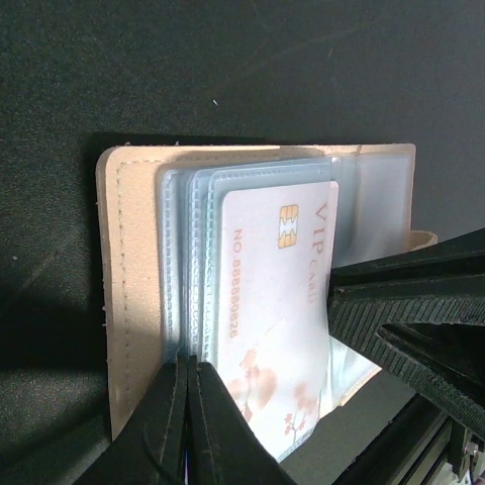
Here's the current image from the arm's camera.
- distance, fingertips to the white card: 5 cm.
